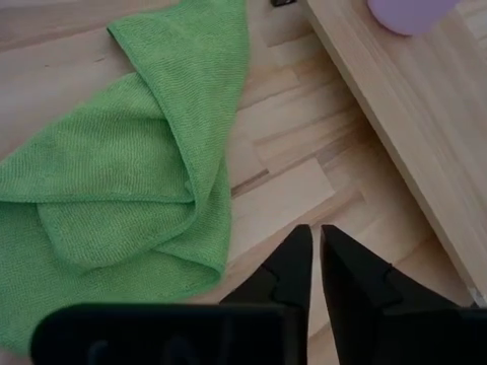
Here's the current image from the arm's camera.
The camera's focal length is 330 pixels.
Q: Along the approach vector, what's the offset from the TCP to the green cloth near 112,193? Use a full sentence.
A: The gripper's remaining advance to be level with the green cloth near 112,193 is 0.118 metres.
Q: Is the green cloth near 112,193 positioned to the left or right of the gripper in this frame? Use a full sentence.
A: For alignment with the green cloth near 112,193, the direction of travel is left.
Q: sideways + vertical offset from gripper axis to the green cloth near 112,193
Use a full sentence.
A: The in-plane displacement from the gripper axis to the green cloth near 112,193 amounts to 0.133 metres to the left and 0.028 metres down.
